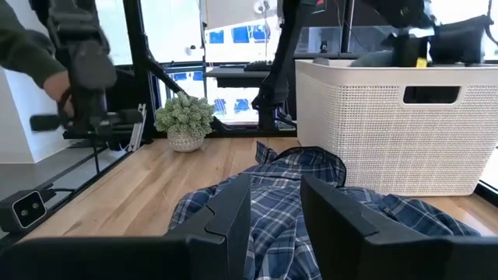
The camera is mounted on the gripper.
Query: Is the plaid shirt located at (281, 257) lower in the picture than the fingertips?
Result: yes
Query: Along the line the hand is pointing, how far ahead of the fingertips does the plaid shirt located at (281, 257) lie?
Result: approx. 0.082 meters
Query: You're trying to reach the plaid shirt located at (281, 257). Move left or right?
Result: right
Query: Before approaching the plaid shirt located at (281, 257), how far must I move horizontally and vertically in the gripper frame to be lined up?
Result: 0.018 meters right; 0.124 meters down
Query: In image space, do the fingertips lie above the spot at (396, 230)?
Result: yes
